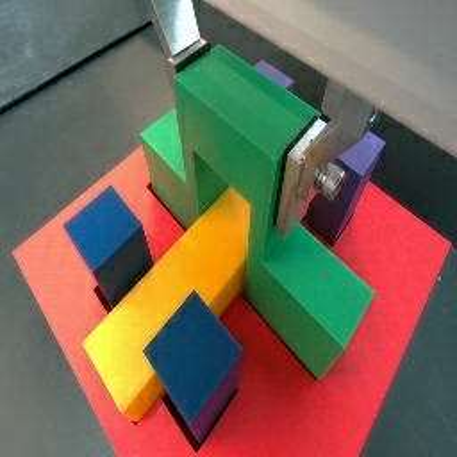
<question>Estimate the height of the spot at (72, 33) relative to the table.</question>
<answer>2.5 centimeters</answer>
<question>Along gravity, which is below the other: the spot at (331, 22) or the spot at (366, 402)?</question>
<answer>The spot at (366, 402)</answer>
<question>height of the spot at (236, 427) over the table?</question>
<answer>5.5 centimeters</answer>
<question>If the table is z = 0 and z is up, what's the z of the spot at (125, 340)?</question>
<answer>8.2 centimeters</answer>
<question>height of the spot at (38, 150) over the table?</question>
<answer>0.0 centimeters</answer>
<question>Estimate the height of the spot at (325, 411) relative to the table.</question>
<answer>5.5 centimeters</answer>
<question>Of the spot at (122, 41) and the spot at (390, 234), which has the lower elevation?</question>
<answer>The spot at (122, 41)</answer>
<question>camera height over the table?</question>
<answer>22.8 centimeters</answer>
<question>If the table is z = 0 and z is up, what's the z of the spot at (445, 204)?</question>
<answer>2.4 centimeters</answer>
